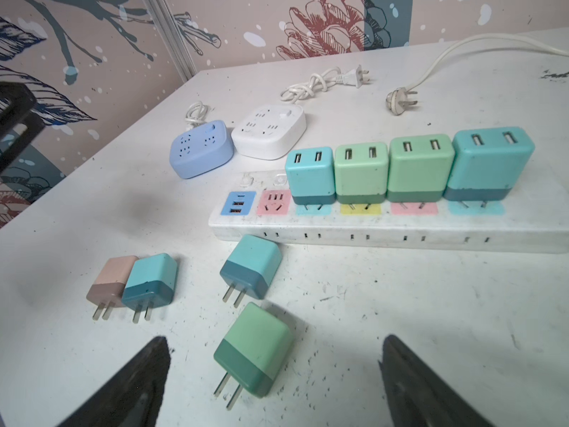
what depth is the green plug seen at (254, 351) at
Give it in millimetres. 167 mm
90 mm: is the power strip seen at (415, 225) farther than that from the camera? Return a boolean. true
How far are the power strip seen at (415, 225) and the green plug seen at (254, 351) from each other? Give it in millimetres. 151 mm
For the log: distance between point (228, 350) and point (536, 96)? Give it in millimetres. 422 mm
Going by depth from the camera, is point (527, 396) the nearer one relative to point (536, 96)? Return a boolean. true
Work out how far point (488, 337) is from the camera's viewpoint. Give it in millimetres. 164 mm
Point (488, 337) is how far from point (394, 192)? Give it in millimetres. 109 mm
